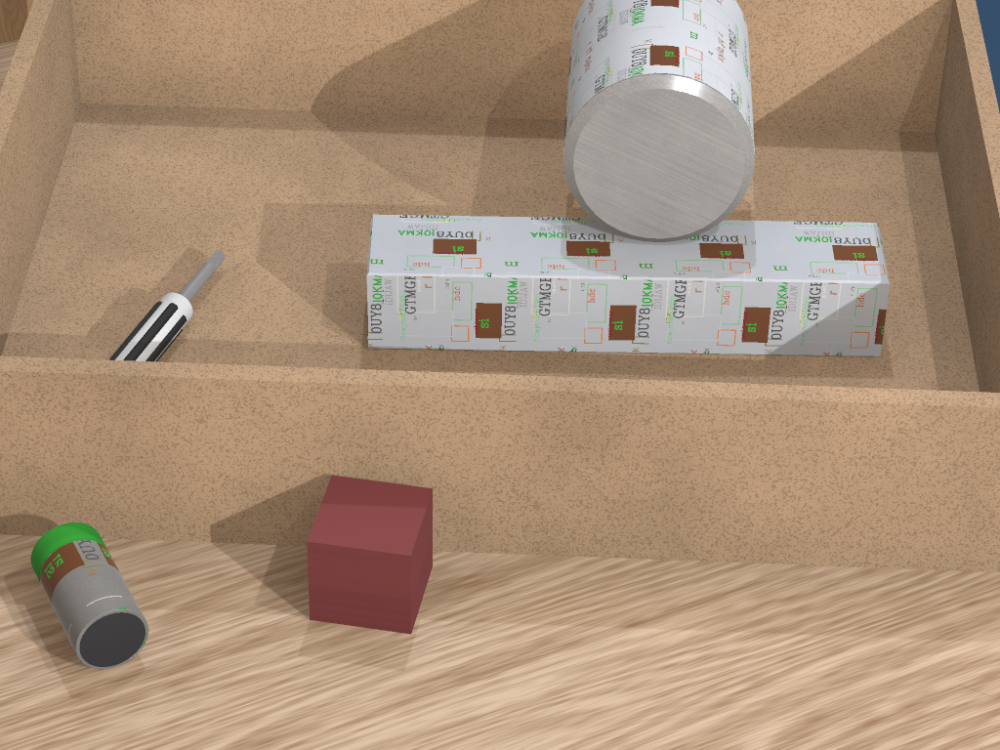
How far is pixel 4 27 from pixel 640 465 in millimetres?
1798

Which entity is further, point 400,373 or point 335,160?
point 335,160

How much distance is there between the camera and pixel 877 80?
3.800 ft

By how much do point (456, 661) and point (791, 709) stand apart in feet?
0.379

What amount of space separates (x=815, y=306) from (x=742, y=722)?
207 millimetres

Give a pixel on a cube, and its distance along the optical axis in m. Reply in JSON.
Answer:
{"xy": [370, 554], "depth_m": 0.894}

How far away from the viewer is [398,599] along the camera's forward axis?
90.4 cm

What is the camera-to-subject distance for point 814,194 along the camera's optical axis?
1.132m

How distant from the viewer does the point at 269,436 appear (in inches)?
36.17

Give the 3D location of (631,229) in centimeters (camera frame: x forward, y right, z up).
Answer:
(102.9, 5.2, 5.7)

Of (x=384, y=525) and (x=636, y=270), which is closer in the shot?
(x=384, y=525)

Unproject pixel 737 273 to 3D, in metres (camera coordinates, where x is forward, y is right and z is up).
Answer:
(1.020, 0.092, 0.039)

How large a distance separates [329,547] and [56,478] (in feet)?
0.358

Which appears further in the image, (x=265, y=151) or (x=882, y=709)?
(x=265, y=151)

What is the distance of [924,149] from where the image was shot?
3.813 ft

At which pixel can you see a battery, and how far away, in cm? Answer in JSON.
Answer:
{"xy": [89, 596], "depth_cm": 88.8}

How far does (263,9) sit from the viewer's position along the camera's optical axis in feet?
3.768

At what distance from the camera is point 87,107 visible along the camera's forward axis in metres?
1.178

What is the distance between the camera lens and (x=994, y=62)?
2.878m
